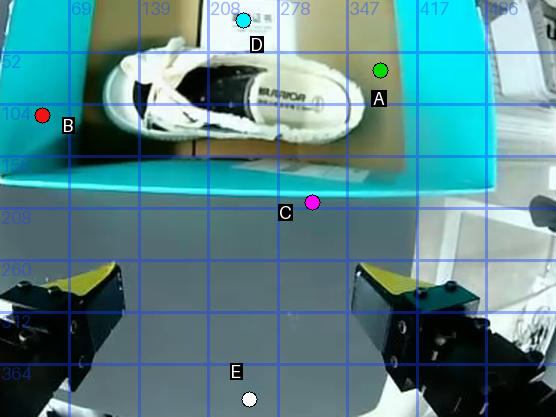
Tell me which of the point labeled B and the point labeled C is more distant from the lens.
the point labeled C

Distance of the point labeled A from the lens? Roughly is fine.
about 34 cm

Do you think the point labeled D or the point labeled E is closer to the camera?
the point labeled D

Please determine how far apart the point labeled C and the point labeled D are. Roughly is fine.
about 23 cm

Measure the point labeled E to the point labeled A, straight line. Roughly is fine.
about 47 cm

